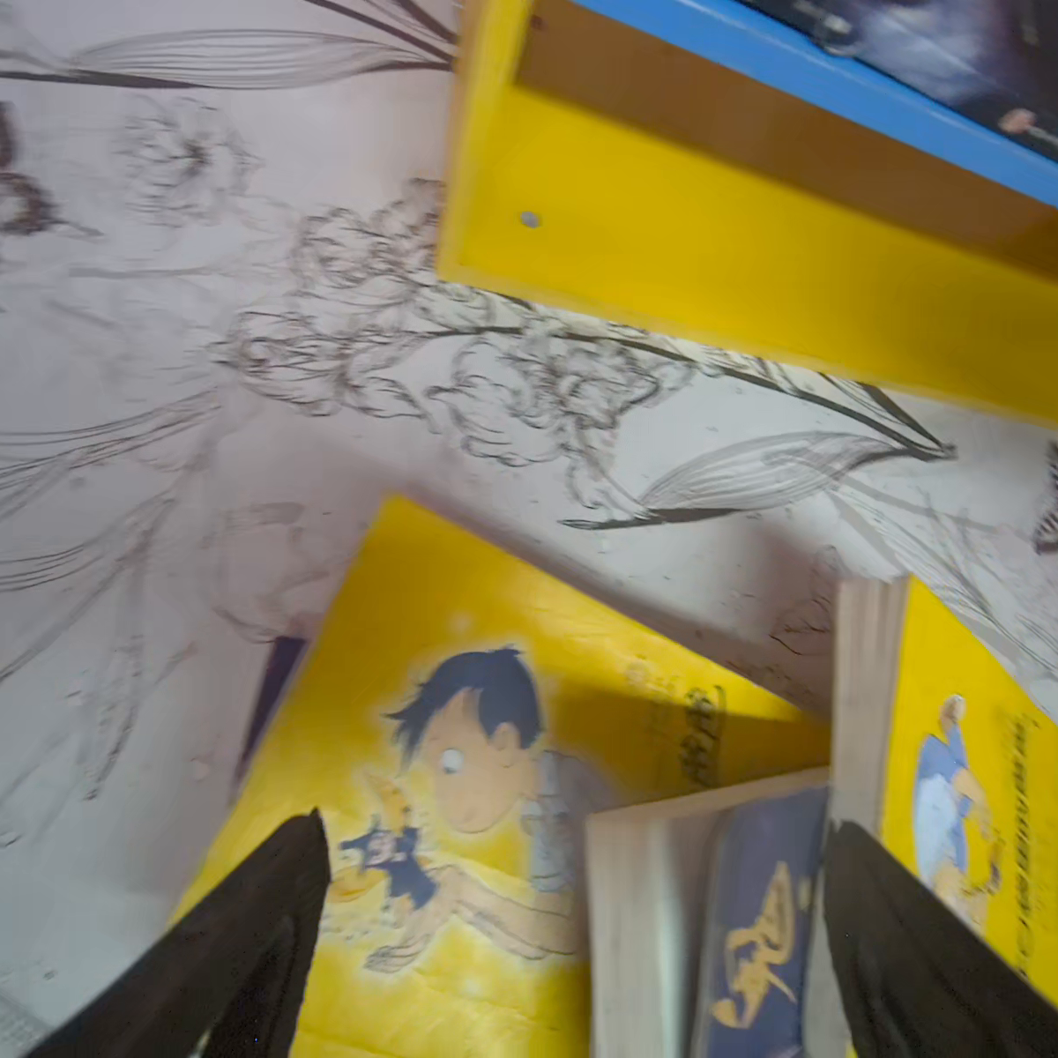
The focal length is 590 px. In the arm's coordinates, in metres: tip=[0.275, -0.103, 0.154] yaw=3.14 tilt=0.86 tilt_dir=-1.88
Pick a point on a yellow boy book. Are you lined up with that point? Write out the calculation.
Yellow boy book: pixel (490, 711)
Where the gripper would land if it went straight down: (456, 803)
Gap right in the picture: about 0.009 m
Gap up in the picture: about 0.026 m
Picture right, in the arm's axes = (cos(yaw), sin(yaw)) = (cos(3.14), sin(3.14)) = (-1.000, 0.002)
Picture up, in the arm's axes = (-sin(yaw), cos(yaw)) = (-0.002, -1.000)
Move = gap right * picture right + gap up * picture up = 0.009 * (-1.000, 0.002) + 0.026 * (-0.002, -1.000) = (-0.009, -0.026) m
Target = tip + move = (0.275, -0.103) + (-0.009, -0.026) = (0.266, -0.129) m
Length of the move = sqrt((-0.009)^2 + (-0.026)^2) = 0.028 m
Lined up (within 0.02 m)? 0.028 >= 0.02, so no
